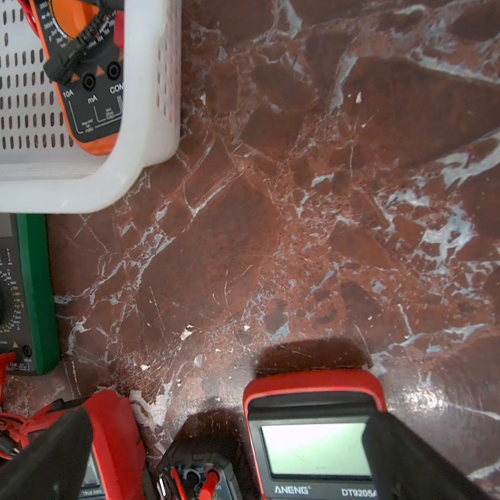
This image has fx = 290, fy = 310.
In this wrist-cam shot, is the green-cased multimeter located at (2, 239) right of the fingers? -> No.
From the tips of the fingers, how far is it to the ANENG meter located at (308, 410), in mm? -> Roughly 105 mm.
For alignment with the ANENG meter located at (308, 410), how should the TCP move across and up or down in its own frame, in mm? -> Right: 51 mm and down: 71 mm.
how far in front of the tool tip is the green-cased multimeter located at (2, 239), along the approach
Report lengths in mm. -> Roughly 165 mm.
